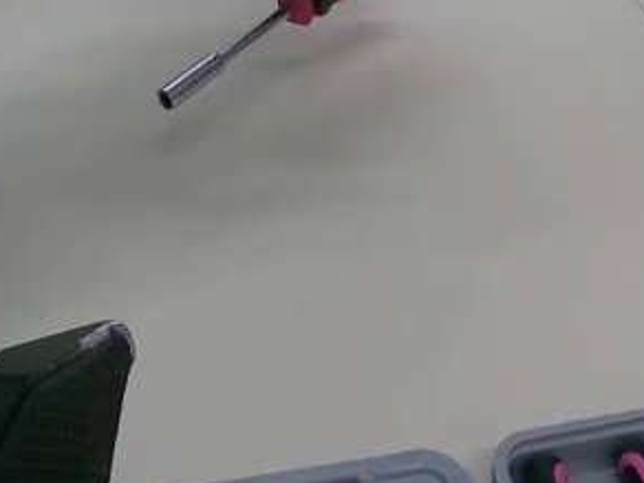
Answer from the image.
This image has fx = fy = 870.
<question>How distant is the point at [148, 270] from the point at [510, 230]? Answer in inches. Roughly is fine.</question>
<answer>~6 inches</answer>
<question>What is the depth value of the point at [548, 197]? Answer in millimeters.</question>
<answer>I'd say 379 millimeters.</answer>
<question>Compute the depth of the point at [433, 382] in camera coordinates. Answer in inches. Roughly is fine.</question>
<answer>Its depth is about 12 inches.</answer>
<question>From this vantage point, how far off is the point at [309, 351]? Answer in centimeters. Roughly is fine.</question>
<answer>Close to 31 centimeters.</answer>
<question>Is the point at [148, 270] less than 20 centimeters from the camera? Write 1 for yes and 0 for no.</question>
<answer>0</answer>
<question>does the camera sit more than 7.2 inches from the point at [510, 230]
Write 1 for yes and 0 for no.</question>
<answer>1</answer>
